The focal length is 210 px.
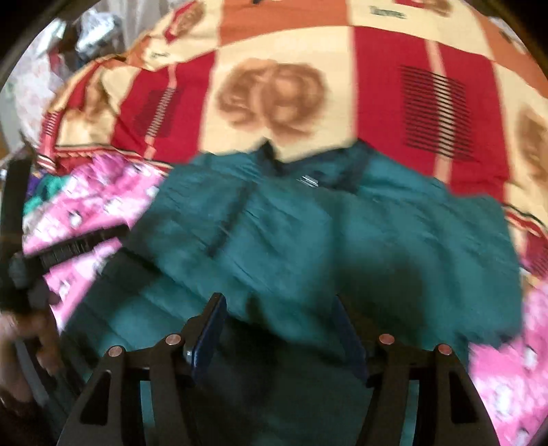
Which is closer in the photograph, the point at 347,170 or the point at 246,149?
the point at 347,170

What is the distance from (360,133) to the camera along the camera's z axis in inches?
9.87

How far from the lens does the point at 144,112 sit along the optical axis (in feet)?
1.186

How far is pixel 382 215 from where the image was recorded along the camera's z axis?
19.0cm

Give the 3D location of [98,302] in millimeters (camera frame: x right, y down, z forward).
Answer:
(-198, 65, 167)

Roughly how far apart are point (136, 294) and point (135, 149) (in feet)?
1.295

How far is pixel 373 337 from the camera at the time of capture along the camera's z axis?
6.7 cm

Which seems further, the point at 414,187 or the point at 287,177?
the point at 287,177

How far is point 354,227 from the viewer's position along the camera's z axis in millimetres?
180

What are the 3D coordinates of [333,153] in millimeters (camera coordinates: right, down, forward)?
(77, -121, 261)

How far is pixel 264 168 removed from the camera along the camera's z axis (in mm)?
296

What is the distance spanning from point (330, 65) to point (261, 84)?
0.118 metres

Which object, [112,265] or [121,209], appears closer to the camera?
[112,265]

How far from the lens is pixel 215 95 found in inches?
12.61

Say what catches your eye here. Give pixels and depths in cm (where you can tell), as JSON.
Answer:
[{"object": "rose blanket", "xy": [274, 86], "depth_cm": 27.2}, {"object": "jacket", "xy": [343, 233]}]

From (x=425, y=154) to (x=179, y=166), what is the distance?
376 mm

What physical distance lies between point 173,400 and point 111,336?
172 millimetres

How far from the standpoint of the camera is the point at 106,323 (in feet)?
0.496
